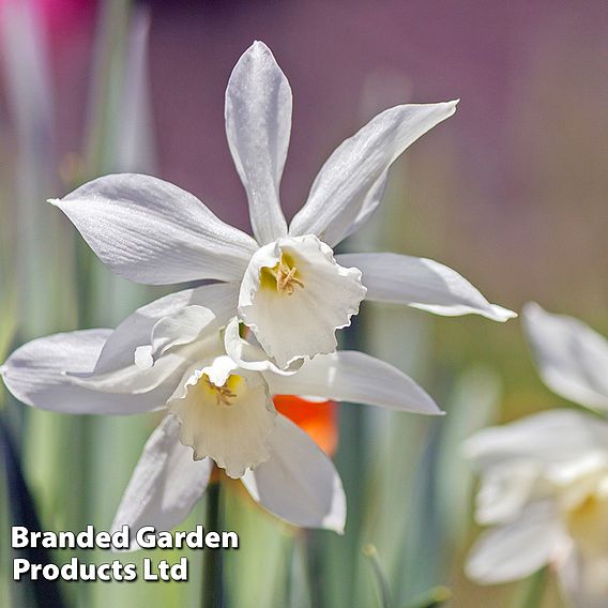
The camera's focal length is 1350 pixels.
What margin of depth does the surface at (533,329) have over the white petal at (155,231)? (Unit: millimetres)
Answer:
approximately 70 mm
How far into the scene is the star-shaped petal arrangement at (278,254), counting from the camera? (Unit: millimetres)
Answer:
approximately 172 mm
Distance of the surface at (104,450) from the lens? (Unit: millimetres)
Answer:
approximately 244 mm
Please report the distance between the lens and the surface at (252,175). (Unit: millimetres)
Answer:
approximately 175 mm
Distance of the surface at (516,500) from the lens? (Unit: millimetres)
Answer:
approximately 229 mm
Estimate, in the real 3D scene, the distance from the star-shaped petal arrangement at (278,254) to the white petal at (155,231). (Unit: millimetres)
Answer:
approximately 16 mm
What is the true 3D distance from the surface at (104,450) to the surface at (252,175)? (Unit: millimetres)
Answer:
approximately 86 mm
